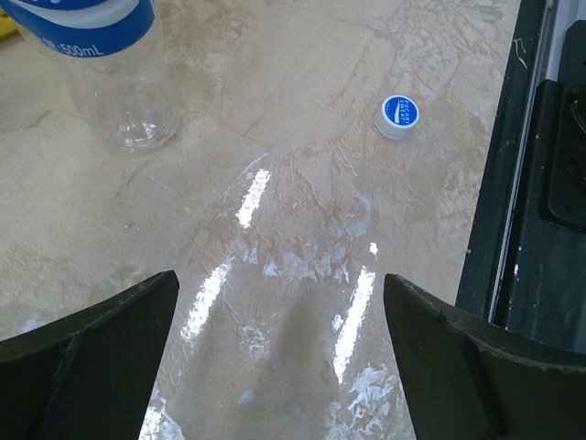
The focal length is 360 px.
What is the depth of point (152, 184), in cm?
24.0
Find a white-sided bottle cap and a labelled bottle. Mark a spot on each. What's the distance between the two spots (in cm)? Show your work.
White-sided bottle cap: at (397, 115), depth ~ 26.1 cm
Labelled bottle: at (104, 41), depth ~ 15.2 cm
Offset across the image ~ 15.6 cm
Depth offset = 26.1 - 15.2 = 10.9 cm
Distance = sqrt(offset across the image**2 + depth offset**2) = sqrt(15.6**2 + 10.9**2) = 19.0 cm
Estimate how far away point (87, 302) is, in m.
0.21
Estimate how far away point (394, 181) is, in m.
0.26
